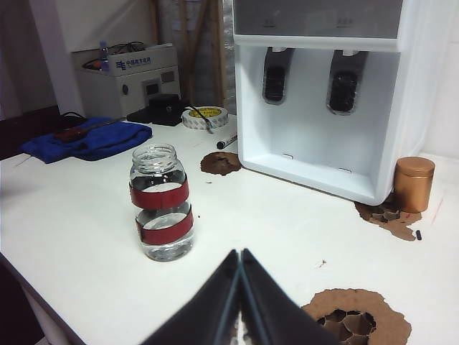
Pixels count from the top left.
The maximum extent of the copper cylinder is roughly 7.7 cm.
Of the copper cylinder and the bottle @ column 160, row 192, nearest the camera position is the bottle.
Taking its longest dimension, the bottle @ column 160, row 192 measures about 13.5 cm.
For the bottle @ column 160, row 192, the width is 5.4 cm.
